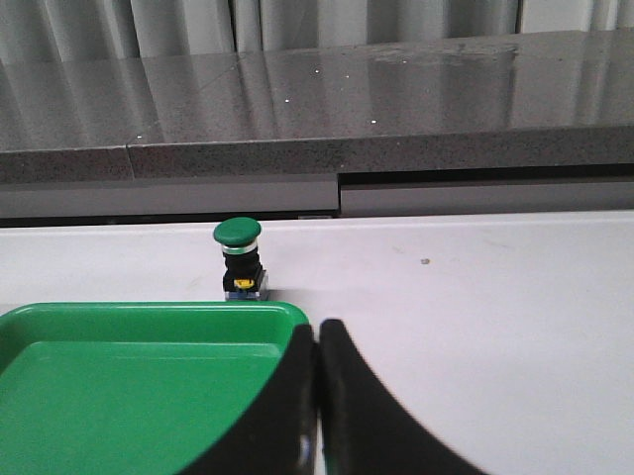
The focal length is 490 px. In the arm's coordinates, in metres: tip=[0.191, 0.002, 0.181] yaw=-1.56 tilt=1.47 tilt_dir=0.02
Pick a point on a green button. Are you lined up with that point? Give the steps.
Green button: at (236, 232)
Where the gripper would land if lowered vertically: below the image
Error right in the image: about -0.072 m
Error up in the image: about 0.252 m
Image right, in the arm's axes = (cos(yaw), sin(yaw)) = (cos(-1.56), sin(-1.56)) = (0.011, -1.000)
Image up, in the arm's axes = (-sin(yaw), cos(yaw)) = (1.000, 0.011)
Move = error right * image right + error up * image up = -0.072 * (0.011, -1.000) + 0.252 * (1.000, 0.011) = (0.251, 0.075) m
Goal = tip + move = (0.191, 0.002) + (0.251, 0.075) = (0.442, 0.077) m
Length of the move = sqrt(0.251^2 + 0.075^2) = 0.262 m
Lined up (within 0.02 m)? 0.262 >= 0.02, so no
